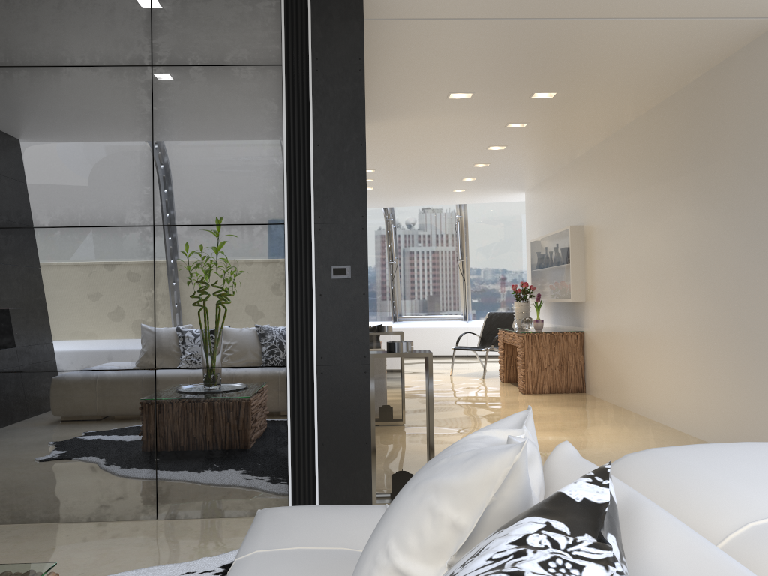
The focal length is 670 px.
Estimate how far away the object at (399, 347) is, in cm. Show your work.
Endpoints: (386, 347), (413, 346)
Real size ≈ 15.2 cm
Size in the image = √((413 - 386)² + (347 - 346)²) = 27 px
Depth = focal length × real size / size in the image = 670 × 15.2 / 27 = 377.2 cm
